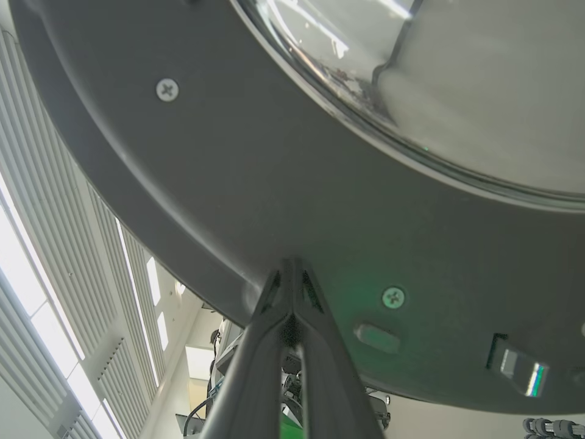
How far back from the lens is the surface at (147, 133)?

It's roughly 11.5 cm from the lens.

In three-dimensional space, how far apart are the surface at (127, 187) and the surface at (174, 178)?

I'd say 1.9 cm.

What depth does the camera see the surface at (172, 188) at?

Around 11.7 cm.

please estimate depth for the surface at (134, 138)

It's 11.5 cm away.

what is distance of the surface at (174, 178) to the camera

I'd say 11.7 cm.

